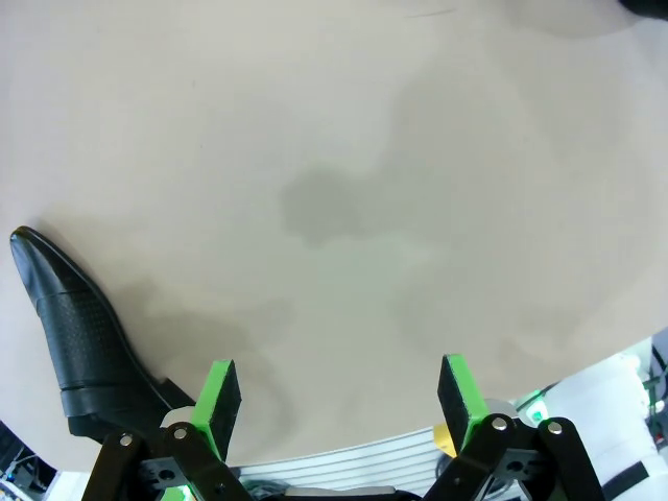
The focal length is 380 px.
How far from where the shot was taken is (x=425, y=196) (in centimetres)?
21.9

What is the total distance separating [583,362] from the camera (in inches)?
10.60

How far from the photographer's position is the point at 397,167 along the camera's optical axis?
0.213m

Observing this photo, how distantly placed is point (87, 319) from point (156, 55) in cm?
20.9

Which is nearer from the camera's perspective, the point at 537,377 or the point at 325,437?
the point at 537,377

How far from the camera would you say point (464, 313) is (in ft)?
0.841

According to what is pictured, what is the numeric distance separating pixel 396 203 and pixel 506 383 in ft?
0.615

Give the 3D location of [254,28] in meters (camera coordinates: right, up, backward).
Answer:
(-0.045, 0.127, -0.181)

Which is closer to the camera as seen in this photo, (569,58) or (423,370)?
(569,58)

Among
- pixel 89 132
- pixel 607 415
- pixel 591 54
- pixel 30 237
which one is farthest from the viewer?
pixel 607 415

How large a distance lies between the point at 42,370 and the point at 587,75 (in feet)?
2.032

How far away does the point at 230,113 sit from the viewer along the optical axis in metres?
0.207

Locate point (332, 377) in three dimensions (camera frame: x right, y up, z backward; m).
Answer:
(-0.002, -0.098, -0.300)

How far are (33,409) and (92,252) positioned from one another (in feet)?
1.392

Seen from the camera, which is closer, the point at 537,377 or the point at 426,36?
the point at 426,36

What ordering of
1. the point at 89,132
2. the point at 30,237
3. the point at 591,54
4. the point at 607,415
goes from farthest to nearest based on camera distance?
1. the point at 607,415
2. the point at 30,237
3. the point at 89,132
4. the point at 591,54

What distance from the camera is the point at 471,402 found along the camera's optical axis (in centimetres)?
10.3

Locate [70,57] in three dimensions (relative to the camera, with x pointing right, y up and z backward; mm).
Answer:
(-184, 140, -192)

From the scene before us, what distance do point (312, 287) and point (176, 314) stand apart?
11.8cm

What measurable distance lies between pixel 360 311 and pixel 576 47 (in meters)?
0.224

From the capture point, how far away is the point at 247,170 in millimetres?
223

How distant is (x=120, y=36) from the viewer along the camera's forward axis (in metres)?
0.185

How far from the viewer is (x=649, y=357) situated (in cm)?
39.3
